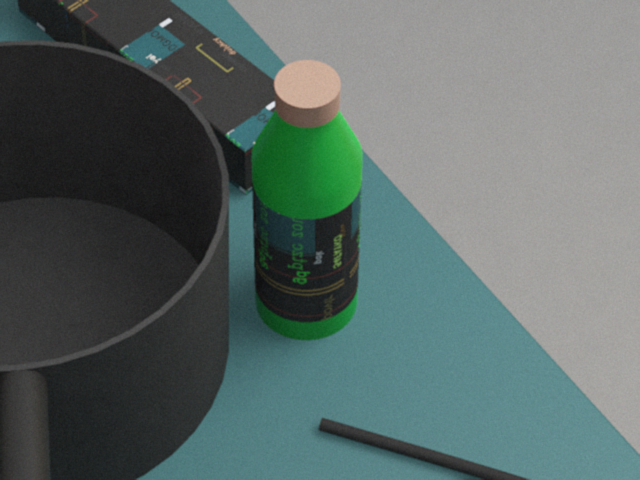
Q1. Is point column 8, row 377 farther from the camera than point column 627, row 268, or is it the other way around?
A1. Point column 627, row 268.

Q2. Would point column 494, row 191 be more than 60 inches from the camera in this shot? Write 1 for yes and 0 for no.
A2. 1

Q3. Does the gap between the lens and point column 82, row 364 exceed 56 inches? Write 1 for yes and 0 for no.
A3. 0

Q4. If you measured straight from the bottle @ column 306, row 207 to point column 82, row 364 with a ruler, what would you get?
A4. 5.3 inches.

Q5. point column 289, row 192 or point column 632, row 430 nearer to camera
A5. Point column 289, row 192.

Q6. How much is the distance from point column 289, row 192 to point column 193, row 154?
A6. 2.8 inches.

